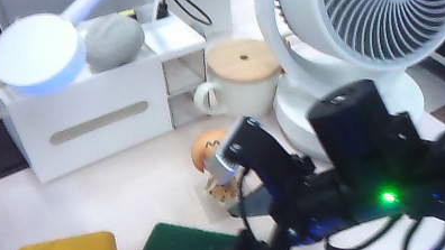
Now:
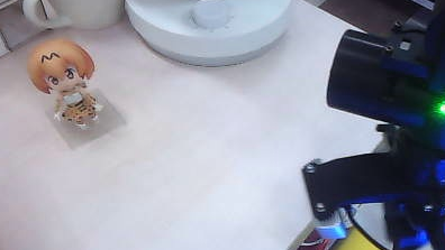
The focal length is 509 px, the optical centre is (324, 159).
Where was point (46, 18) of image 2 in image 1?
[209, 106]
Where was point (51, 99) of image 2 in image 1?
[203, 177]
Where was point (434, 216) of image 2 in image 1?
moved
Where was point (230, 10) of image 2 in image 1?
hidden
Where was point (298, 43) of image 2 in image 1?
hidden
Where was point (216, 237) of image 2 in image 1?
out of view
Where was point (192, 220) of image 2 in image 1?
out of view
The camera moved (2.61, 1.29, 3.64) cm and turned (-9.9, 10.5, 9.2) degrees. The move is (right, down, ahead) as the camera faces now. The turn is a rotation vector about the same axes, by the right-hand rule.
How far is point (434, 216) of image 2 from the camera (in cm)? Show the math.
In image 1: it moved, so can't triangulate
Estimated depth: about 42.1 cm
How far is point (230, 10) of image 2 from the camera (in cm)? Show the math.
In image 1: hidden, so can't triangulate
Estimated depth: about 61.2 cm
